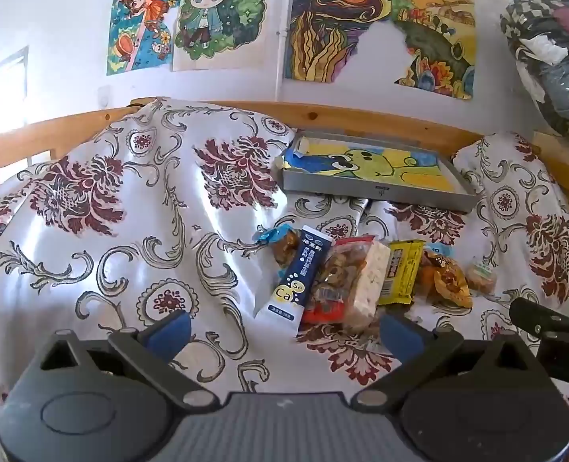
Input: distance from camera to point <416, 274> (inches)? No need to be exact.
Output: 14 inches
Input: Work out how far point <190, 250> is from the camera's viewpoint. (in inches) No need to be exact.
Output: 13 inches
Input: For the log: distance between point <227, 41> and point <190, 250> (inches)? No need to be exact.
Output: 24 inches
